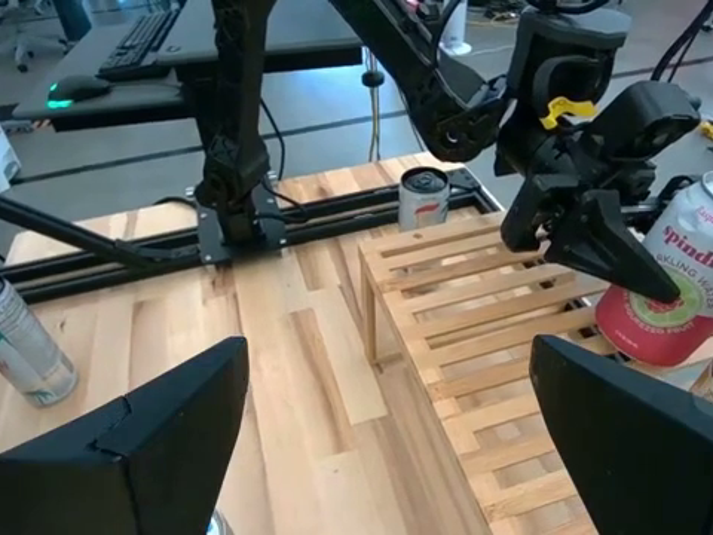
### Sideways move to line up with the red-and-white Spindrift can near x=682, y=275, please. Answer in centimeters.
right: 18.4 centimeters

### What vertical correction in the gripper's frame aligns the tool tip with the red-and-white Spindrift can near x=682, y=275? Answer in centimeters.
down: 4.4 centimeters

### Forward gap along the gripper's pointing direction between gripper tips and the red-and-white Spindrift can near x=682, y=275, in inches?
6.4 inches

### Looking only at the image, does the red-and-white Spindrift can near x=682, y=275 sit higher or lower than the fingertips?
higher

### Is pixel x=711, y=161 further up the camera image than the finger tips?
yes

